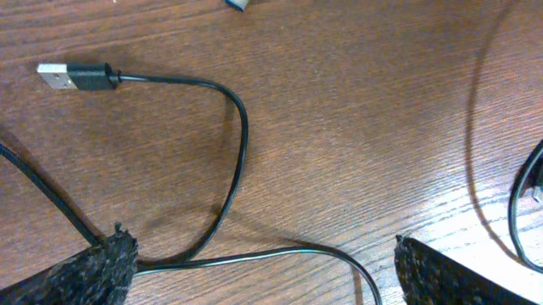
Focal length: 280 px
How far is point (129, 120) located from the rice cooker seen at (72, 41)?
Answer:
This image doesn't seem to have a rice cooker in it.
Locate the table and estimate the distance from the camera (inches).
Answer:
(497, 241), 6.6 inches
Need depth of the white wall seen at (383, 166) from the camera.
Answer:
I don't see the white wall anywhere in the frame.
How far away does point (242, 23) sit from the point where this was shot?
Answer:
5.8 inches from the camera.
